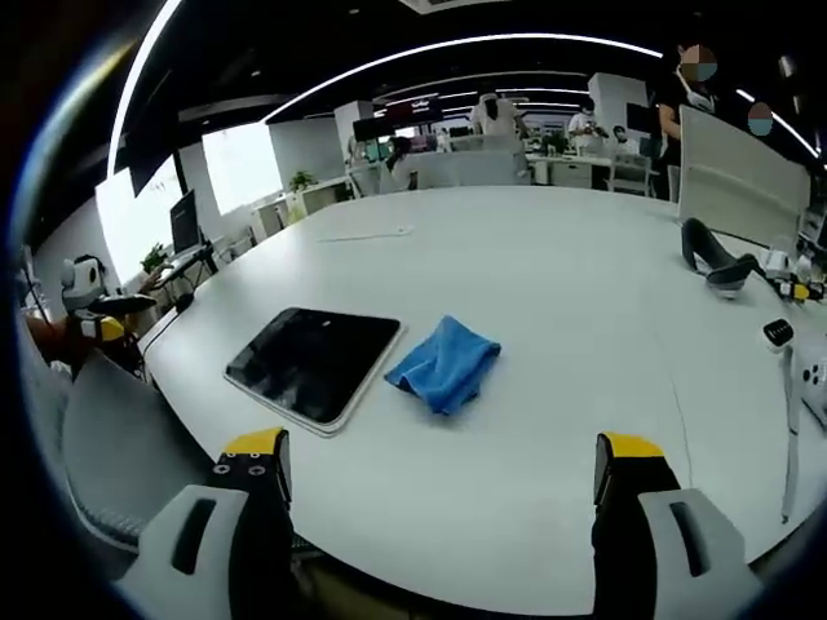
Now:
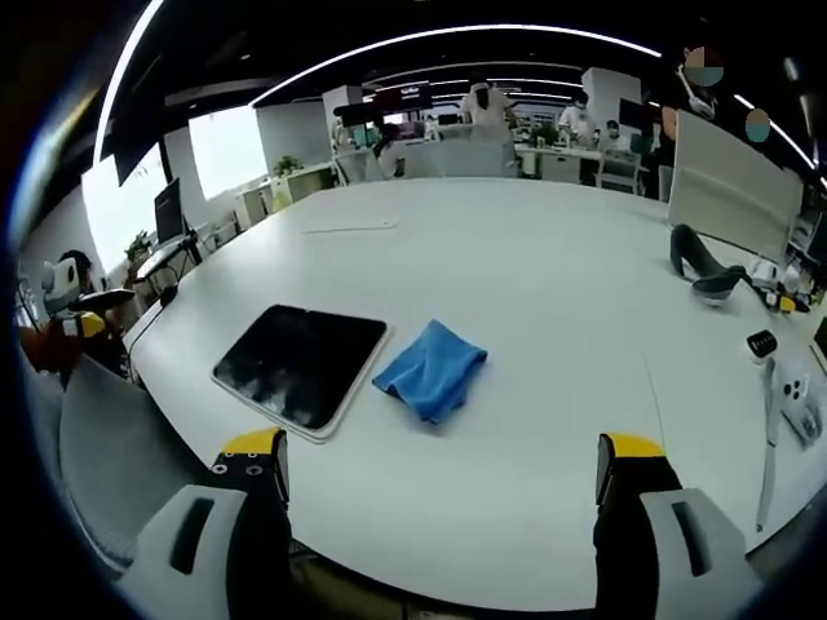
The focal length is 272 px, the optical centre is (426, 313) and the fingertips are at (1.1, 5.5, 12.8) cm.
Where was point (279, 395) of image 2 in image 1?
[290, 391]
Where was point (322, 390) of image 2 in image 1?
[332, 387]
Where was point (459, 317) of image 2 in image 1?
[472, 313]
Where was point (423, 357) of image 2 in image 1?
[436, 353]
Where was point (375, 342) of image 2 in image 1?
[388, 340]
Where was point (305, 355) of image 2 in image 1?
[317, 354]
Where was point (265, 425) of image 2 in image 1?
[269, 424]
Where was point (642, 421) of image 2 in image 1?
[660, 415]
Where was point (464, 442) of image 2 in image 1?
[475, 437]
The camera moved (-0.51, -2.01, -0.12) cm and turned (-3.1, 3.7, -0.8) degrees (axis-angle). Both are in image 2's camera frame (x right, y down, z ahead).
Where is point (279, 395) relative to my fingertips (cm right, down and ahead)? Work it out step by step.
Same point in image 1: (290, 391)
Lens distortion: too large to triangulate
Estimated depth ≈ 25.1 cm
Right of the camera ≈ -15.7 cm
Down from the camera ≈ 8.8 cm
Offset = (right, down, depth) - fingertips = (-15.7, 8.8, 25.1) - (1.1, 5.5, 12.8) = (-16.8, 3.3, 12.3) cm
Would closing now pinch that exact spot? no
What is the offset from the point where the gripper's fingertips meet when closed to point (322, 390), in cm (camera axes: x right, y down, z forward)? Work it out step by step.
Same point in image 1: (332, 387)
Lens distortion: too large to triangulate
Estimated depth ≈ 25.3 cm
Right of the camera ≈ -10.5 cm
Down from the camera ≈ 7.8 cm
Offset = (right, down, depth) - fingertips = (-10.5, 7.8, 25.3) - (1.1, 5.5, 12.8) = (-11.6, 2.3, 12.5) cm
Would closing now pinch that exact spot? no
